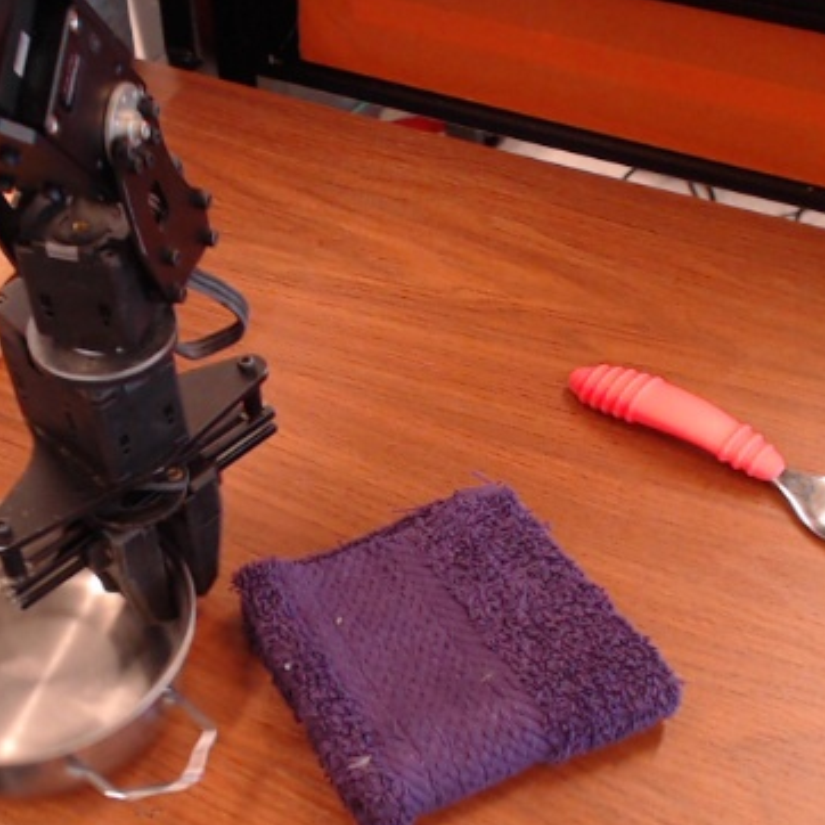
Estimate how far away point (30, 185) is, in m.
0.320
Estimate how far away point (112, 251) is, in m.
0.337
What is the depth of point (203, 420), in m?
0.410
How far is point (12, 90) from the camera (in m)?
0.281
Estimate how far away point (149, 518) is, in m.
0.420
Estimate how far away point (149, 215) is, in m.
0.333
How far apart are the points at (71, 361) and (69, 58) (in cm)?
9.2
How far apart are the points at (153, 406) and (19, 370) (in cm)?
4.1
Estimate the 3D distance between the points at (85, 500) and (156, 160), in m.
0.104
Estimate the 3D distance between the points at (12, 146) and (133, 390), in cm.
9.9
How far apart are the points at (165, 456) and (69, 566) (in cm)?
4.3
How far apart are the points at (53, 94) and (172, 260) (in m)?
0.070
